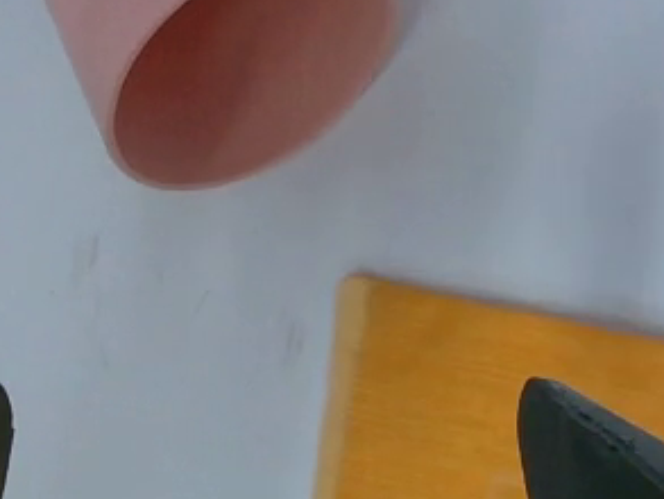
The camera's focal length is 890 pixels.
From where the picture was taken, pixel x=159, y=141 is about 0.259 m away.
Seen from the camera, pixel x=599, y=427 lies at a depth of 0.120 m.
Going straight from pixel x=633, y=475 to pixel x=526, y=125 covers 0.156 m.
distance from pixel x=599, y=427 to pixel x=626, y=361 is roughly 0.121 m
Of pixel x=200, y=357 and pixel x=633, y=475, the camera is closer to pixel x=633, y=475.
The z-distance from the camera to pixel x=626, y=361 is 0.234 m.
